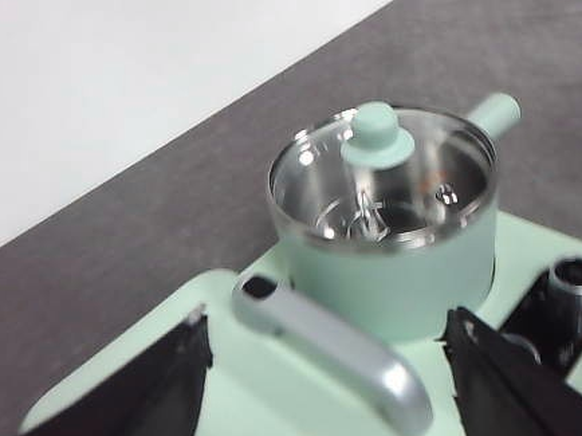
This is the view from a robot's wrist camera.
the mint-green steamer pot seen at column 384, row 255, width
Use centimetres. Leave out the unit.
14.2
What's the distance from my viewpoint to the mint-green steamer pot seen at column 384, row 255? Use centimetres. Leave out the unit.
35.6
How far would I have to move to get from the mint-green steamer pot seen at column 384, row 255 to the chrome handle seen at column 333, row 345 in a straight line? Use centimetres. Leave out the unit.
6.1
